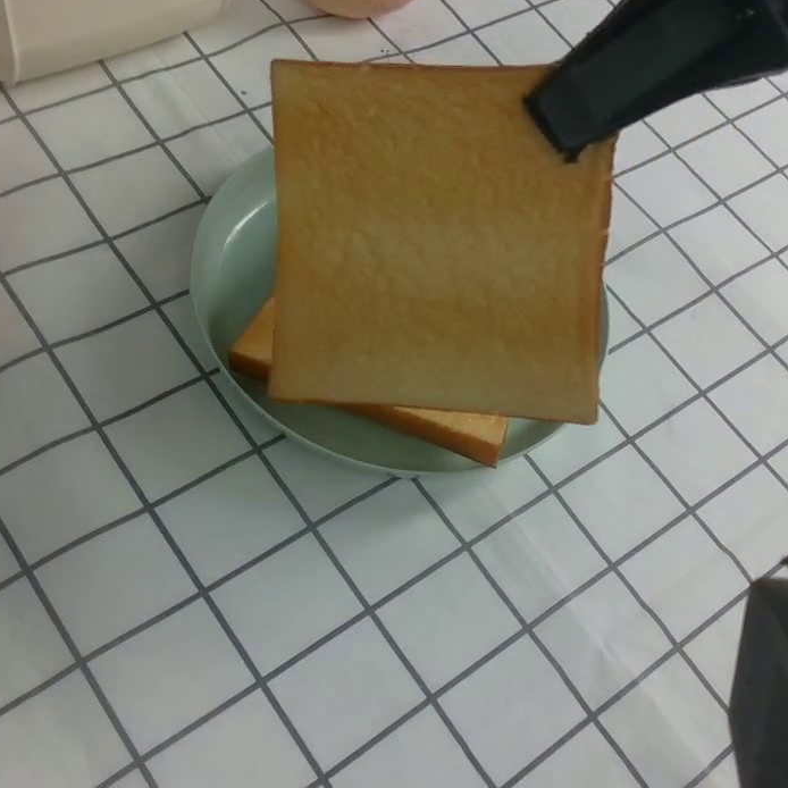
is the plate seen at [233, 261] left or right of the toast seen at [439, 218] in this picture?
A: right
B: left
=> B
If the fingers spread to 2 inches, is the toast too wide for them?
A: Yes
B: No
=> A
